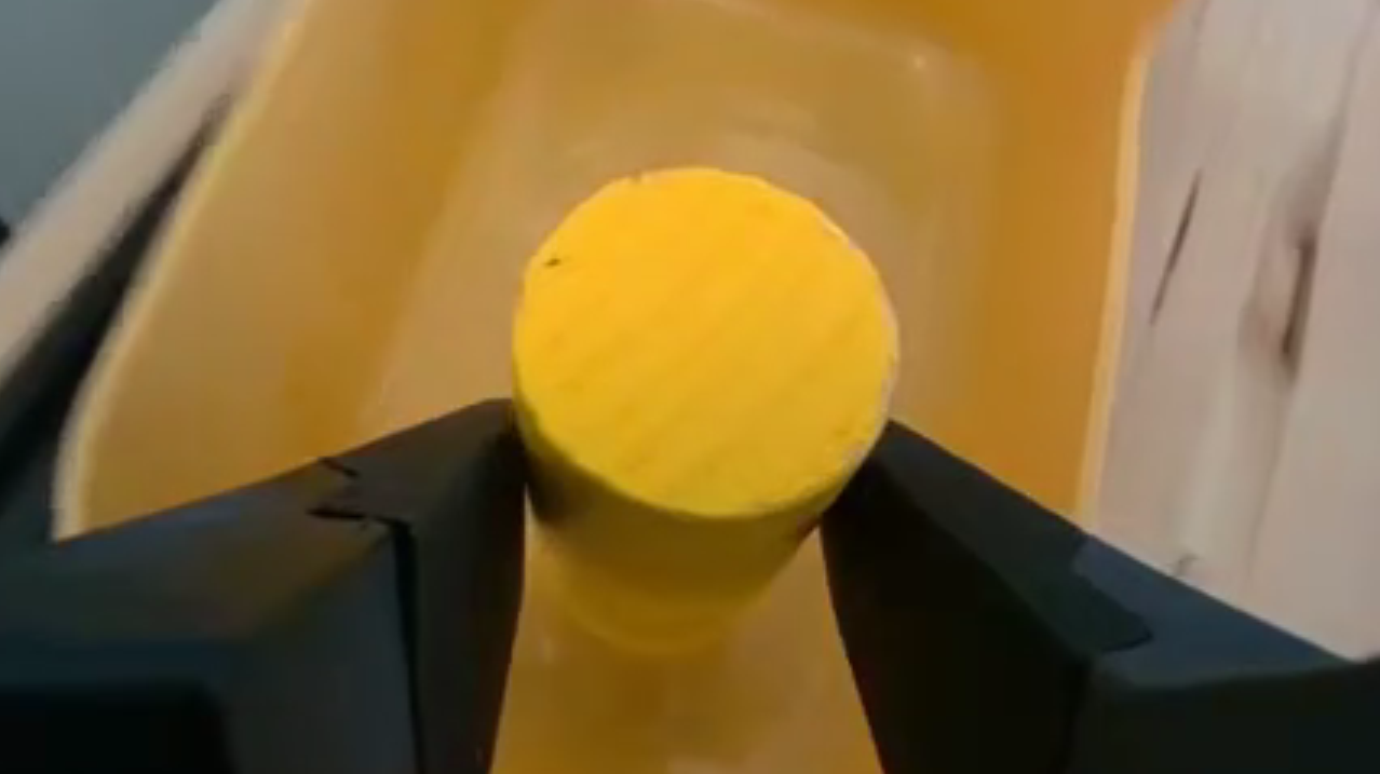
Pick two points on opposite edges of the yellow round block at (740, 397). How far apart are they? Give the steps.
Actual span ≈ 2.8 cm
Endpoints: (525, 442), (899, 365)
Apparent span = sqrt((899 - 525)^2 + (442 - 365)^2) = 382 px
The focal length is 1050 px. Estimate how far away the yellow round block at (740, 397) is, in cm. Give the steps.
Depth = focal length * actual span / apparent span = 1050 * 2.8 / 382 = 7.7 cm
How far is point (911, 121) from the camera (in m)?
0.175
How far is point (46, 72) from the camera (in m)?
1.157
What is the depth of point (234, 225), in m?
0.108
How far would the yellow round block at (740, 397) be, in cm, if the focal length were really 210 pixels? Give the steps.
Depth = focal length * actual span / apparent span = 210 * 2.8 / 382 = 1.5 cm
